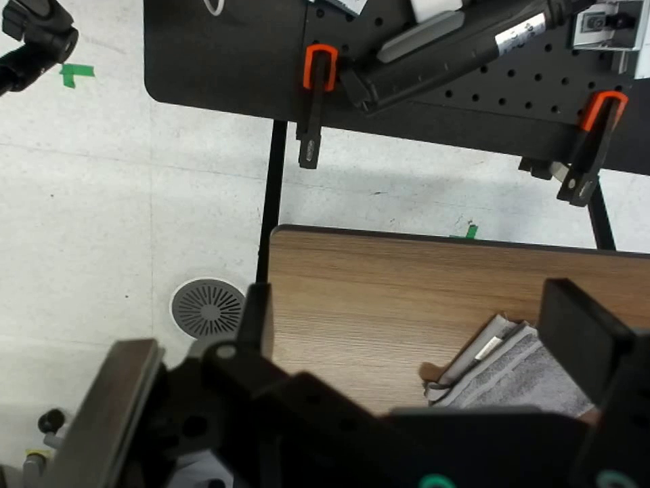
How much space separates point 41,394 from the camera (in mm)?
1806

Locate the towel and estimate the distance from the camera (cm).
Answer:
(518, 379), 65.6 cm

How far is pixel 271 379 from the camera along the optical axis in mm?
100

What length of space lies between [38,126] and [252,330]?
1.42m

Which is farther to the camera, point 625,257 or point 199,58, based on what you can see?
point 625,257

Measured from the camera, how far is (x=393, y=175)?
4.437ft

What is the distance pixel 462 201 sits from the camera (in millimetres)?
1394

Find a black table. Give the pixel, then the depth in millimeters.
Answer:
(217, 60), 464 millimeters

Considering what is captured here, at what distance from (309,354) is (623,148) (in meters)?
0.43

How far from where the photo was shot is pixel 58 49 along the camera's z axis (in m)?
0.39

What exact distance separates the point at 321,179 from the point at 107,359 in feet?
4.16

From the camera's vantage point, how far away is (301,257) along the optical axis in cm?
57.8

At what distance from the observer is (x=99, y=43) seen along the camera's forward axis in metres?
1.18

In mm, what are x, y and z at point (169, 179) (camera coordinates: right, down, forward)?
(-426, -177, 1365)

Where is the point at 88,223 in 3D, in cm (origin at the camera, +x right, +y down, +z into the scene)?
(-68.5, -6.0, 144.2)

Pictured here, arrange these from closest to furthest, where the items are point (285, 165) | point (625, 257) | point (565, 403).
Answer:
point (625, 257)
point (565, 403)
point (285, 165)

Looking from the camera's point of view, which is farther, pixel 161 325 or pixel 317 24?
pixel 161 325

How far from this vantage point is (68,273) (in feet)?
5.03

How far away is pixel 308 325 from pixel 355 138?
0.77 metres
